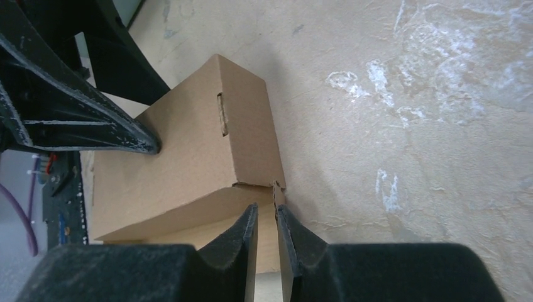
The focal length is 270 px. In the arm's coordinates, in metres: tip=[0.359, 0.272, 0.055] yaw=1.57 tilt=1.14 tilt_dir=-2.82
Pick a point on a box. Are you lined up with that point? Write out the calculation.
Box: at (173, 196)
Going straight down, the gripper lands at: (304, 205)
Offset right in the image ~ -0.072 m
Offset up in the image ~ 0.006 m
Image right, in the arm's axes = (cos(yaw), sin(yaw)) = (cos(1.57), sin(1.57)) = (0.001, 1.000)
Image up, in the arm's axes = (-sin(yaw), cos(yaw)) = (-1.000, 0.001)
Move = offset right * image right + offset up * image up = -0.072 * (0.001, 1.000) + 0.006 * (-1.000, 0.001) = (-0.006, -0.072) m
Target = tip + move = (0.359, 0.272) + (-0.006, -0.072) = (0.353, 0.200) m
Length of the move = sqrt((-0.006)**2 + (-0.072)**2) = 0.072 m
Lined up (within 0.02 m)? 0.072 >= 0.02, so no
